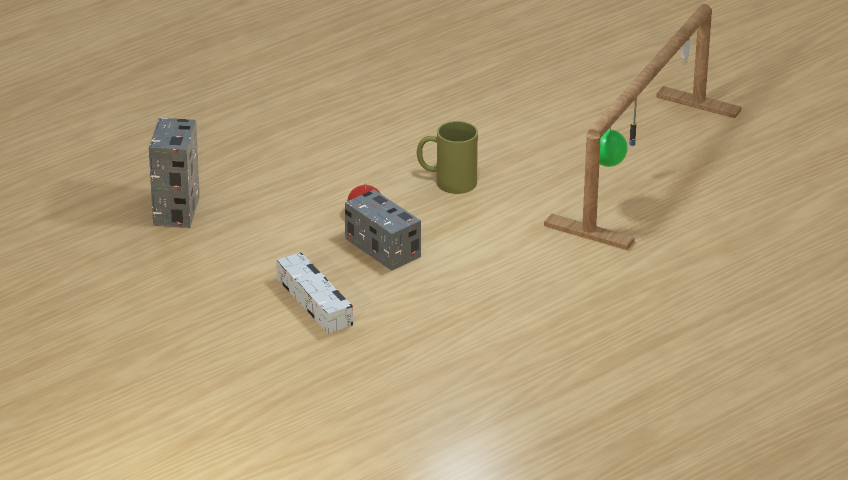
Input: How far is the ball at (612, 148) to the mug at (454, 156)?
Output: Around 1 foot.
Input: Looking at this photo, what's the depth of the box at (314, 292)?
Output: Around 15 feet.
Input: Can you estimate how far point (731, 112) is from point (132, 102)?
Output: Around 4 feet.
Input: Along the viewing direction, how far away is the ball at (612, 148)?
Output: Around 16 feet.
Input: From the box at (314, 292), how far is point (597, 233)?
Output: Around 2 feet.
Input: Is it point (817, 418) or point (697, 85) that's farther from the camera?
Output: Point (697, 85).
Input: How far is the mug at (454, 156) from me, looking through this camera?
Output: Around 16 feet.
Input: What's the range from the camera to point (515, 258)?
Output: Around 16 feet.
